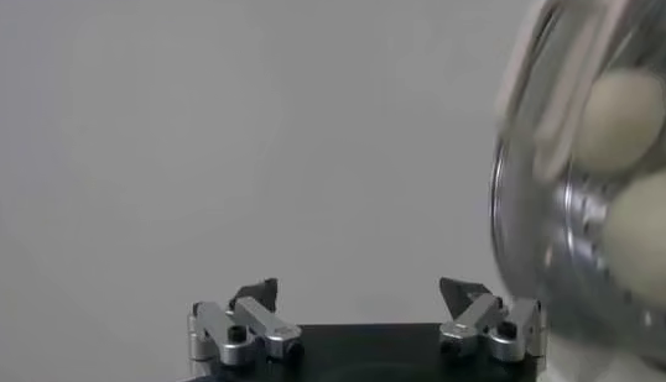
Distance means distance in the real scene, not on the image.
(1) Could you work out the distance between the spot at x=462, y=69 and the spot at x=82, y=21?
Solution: roughly 52.8 cm
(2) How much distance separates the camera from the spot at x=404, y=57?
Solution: roughly 54.5 cm
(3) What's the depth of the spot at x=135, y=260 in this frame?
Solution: roughly 60.0 cm
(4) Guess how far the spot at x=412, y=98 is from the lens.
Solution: roughly 55.3 cm
